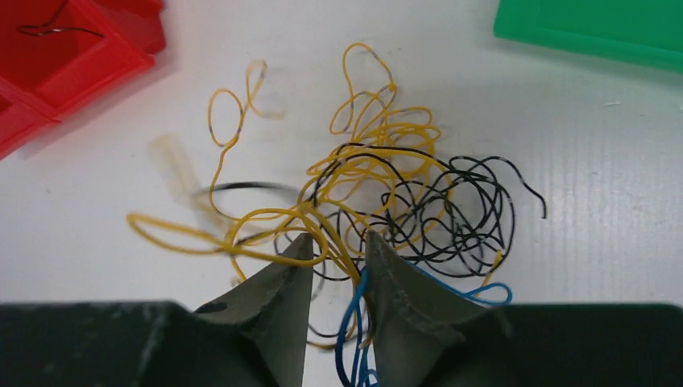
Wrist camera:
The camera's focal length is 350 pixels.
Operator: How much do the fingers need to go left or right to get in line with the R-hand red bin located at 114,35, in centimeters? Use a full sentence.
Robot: I need to move sideways to line up with the R-hand red bin located at 114,35, and the move is 14.5 cm to the left.
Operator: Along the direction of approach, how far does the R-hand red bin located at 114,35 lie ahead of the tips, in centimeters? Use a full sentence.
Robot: Only counting the approach direction, the R-hand red bin located at 114,35 is forward of the fingertip plane by 13.9 cm.
